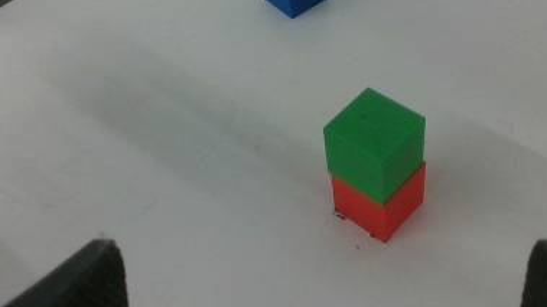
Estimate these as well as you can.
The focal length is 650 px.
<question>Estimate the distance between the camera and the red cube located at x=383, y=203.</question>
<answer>45.7 centimetres</answer>
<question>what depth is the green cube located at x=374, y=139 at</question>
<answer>43.0 centimetres</answer>
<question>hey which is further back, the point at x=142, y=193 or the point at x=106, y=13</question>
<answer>the point at x=106, y=13</answer>
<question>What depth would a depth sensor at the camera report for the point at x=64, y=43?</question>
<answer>69.5 centimetres</answer>
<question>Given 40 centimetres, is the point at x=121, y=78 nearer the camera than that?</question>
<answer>no</answer>
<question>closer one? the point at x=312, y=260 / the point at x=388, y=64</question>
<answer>the point at x=312, y=260</answer>
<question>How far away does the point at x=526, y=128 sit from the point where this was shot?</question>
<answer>55.1 centimetres</answer>
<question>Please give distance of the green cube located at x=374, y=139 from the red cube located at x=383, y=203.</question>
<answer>5.3 centimetres</answer>
